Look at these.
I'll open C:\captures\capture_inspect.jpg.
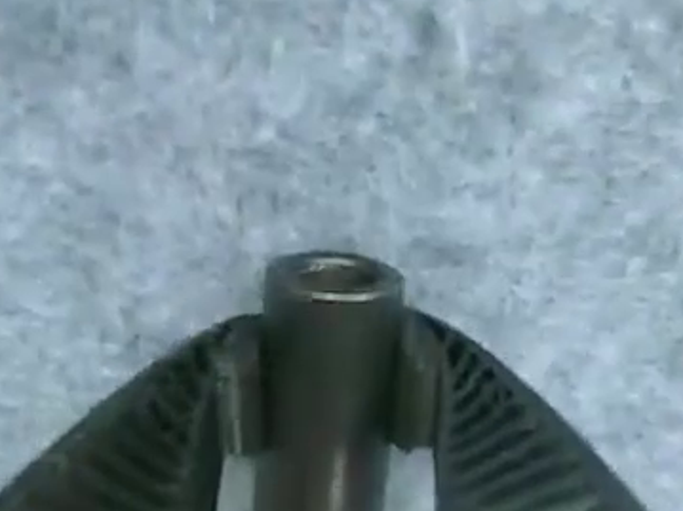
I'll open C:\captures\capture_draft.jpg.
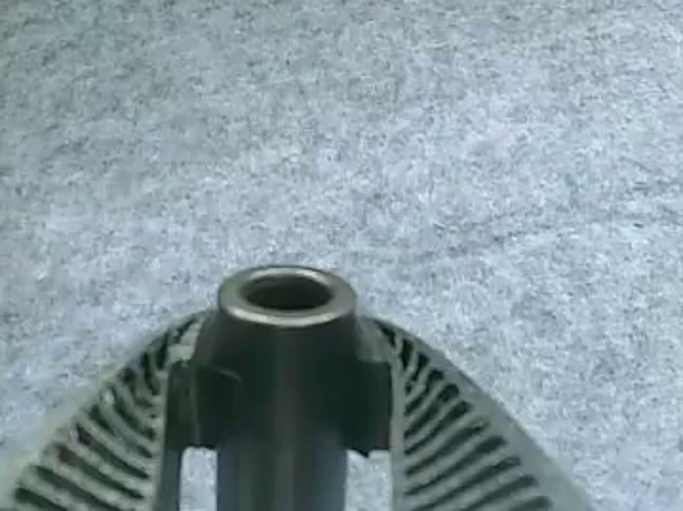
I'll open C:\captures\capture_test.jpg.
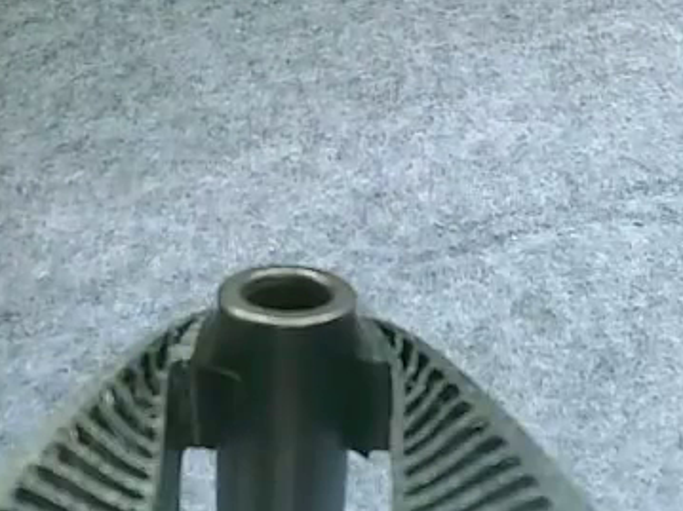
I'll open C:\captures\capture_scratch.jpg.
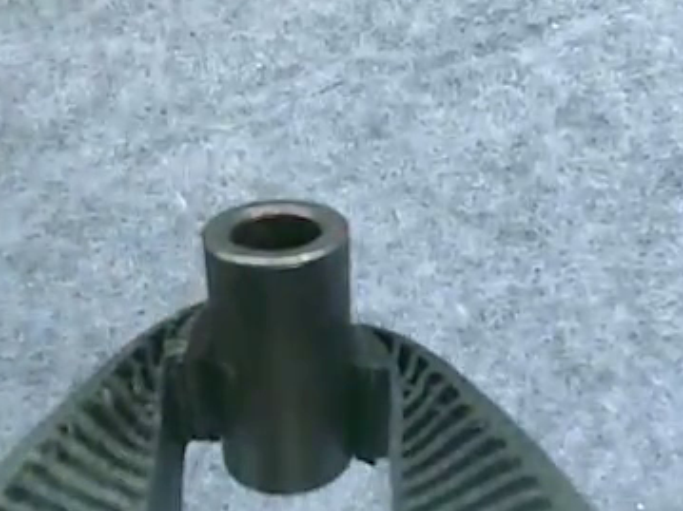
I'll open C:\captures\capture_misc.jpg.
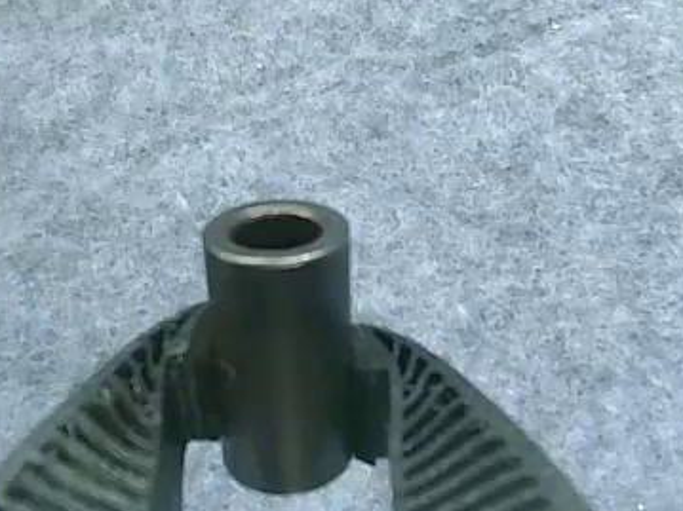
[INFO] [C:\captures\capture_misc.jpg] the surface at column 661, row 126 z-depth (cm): 17.3
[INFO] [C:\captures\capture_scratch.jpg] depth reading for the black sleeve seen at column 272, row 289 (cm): 10.4
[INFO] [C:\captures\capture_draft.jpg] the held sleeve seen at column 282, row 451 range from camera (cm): 11.7
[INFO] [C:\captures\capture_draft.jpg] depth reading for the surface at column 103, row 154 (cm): 25.6
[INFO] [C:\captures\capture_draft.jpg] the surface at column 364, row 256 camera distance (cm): 23.1
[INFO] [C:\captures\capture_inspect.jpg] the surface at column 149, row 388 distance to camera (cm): 10.5
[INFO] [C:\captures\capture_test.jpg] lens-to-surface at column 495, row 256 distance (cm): 22.8
